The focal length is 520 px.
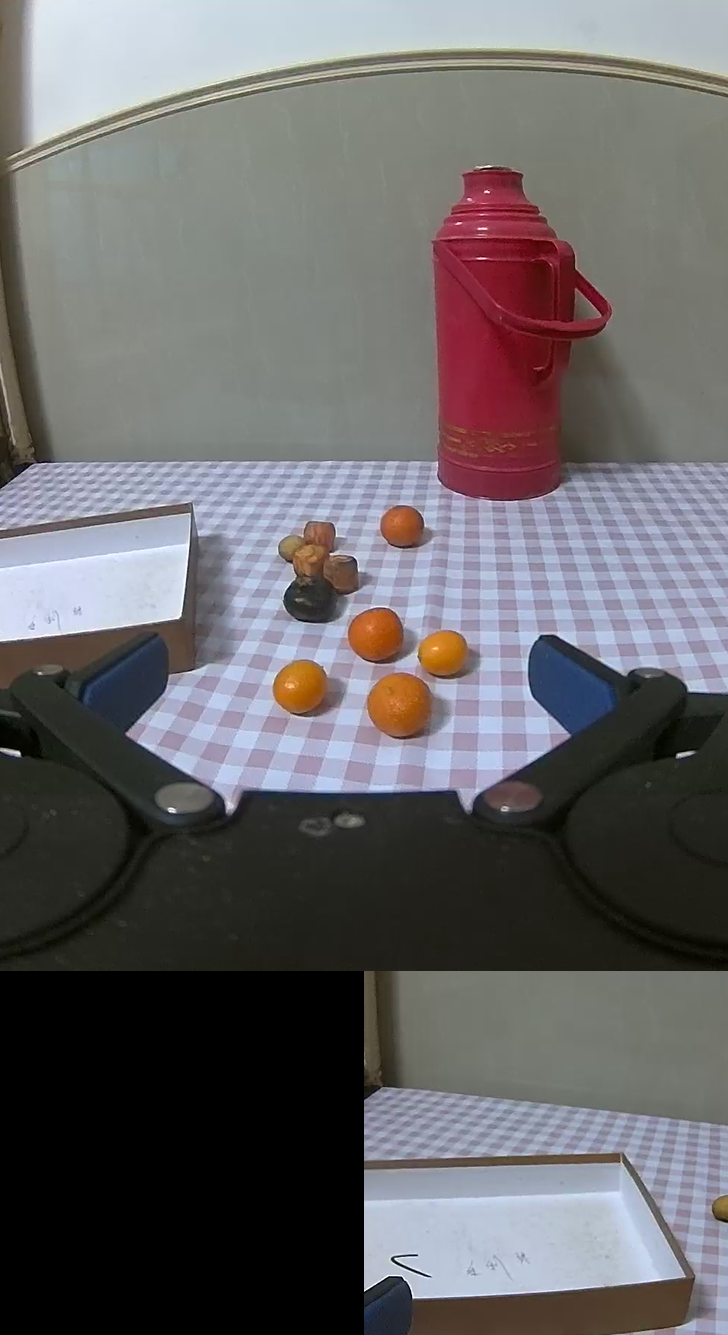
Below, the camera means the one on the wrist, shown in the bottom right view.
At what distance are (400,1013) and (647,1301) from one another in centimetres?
70.6

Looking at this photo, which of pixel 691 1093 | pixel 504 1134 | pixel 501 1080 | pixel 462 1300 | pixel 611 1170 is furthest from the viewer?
pixel 501 1080

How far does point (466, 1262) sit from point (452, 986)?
53.9 cm

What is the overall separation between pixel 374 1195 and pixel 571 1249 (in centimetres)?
21.3

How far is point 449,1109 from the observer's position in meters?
0.781

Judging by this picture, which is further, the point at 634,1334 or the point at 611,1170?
the point at 611,1170

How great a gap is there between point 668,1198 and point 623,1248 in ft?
0.358

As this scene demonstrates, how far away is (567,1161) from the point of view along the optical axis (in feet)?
1.735

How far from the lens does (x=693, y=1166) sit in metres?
0.608

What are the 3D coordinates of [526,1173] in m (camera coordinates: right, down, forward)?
(-0.020, 0.021, 0.527)

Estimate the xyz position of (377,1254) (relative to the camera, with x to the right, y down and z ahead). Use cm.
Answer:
(-15.0, 9.0, 44.0)

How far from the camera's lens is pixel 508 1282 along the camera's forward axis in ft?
1.352

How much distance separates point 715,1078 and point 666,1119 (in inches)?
3.86

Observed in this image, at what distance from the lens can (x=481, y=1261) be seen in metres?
0.437

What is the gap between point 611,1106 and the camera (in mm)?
811

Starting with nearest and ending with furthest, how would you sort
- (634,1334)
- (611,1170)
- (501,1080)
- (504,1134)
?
(634,1334), (611,1170), (504,1134), (501,1080)

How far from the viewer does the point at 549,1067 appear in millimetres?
819

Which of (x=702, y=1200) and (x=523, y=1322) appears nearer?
(x=523, y=1322)

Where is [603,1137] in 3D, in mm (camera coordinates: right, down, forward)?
(77, -21, 690)

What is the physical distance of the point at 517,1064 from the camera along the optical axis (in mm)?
836

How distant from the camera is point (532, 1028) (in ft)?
2.639

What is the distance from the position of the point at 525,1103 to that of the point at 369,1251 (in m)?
0.415

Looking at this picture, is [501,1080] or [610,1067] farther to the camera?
[501,1080]
